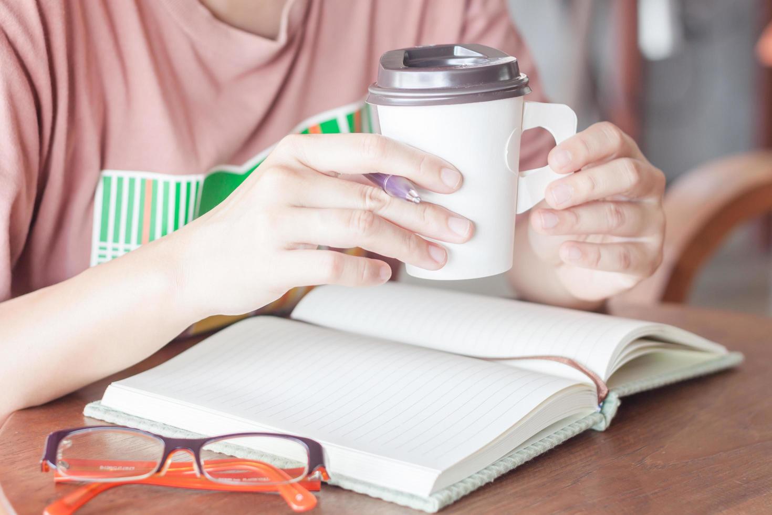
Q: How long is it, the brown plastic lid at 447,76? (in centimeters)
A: Approximately 8 centimeters.
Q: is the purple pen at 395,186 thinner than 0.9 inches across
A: Yes.
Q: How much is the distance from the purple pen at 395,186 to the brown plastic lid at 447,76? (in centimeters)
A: About 7 centimeters, straight-line.
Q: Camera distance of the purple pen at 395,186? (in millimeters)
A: The camera is 637 millimeters from the purple pen at 395,186.
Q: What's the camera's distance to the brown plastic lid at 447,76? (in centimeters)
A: Looks like 59 centimeters.
